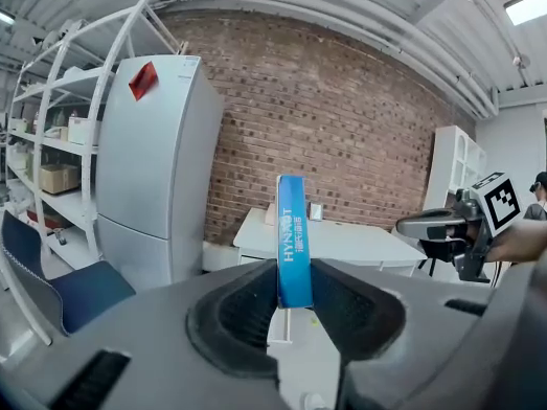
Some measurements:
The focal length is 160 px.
Tell me how wide the box is. 2.3 cm
Find the depth of the box. 11.3 cm
